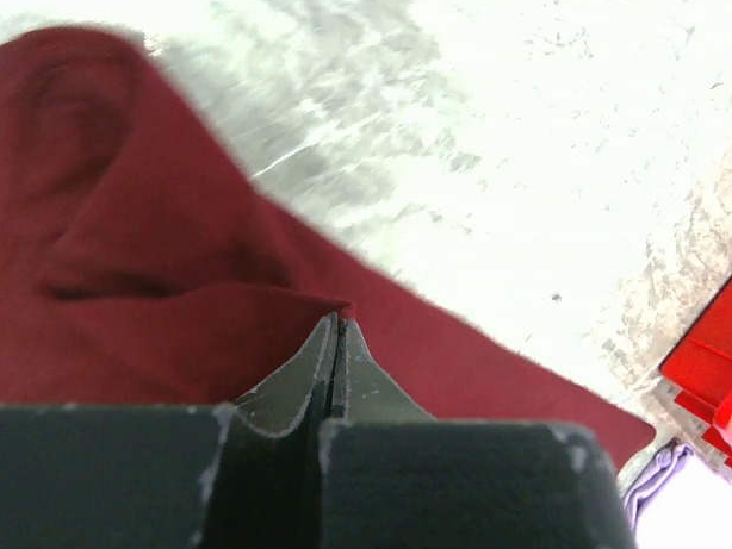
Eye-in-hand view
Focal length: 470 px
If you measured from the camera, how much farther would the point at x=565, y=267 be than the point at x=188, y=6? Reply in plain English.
From the viewpoint, the point at x=565, y=267 is farther than the point at x=188, y=6 by approximately 16.9 cm.
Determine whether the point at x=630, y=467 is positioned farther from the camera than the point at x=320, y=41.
yes
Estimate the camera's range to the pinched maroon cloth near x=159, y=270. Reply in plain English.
Relative to the camera, the pinched maroon cloth near x=159, y=270 sits at a depth of 19.4 cm.
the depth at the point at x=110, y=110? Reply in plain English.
The distance between the lens and the point at x=110, y=110 is 16.5 cm.
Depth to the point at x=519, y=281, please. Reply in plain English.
In camera coordinates, the point at x=519, y=281 has a depth of 32.7 cm.
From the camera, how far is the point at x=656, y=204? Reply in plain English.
From the viewpoint of this photo, the point at x=656, y=204 is 36.7 cm away.
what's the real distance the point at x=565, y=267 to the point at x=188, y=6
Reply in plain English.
The direct distance between the point at x=565, y=267 and the point at x=188, y=6 works out to 29.0 cm.
